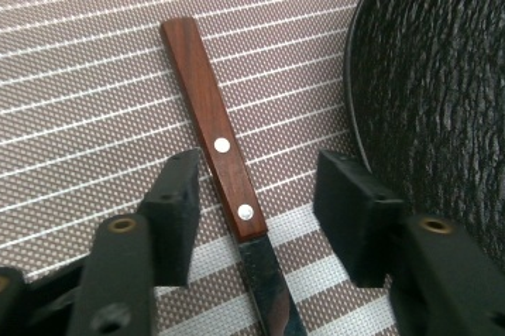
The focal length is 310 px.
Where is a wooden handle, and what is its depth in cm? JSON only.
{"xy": [179, 33], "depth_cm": 12.9}
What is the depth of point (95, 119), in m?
0.125
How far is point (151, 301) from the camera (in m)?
0.052
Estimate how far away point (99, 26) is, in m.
0.137
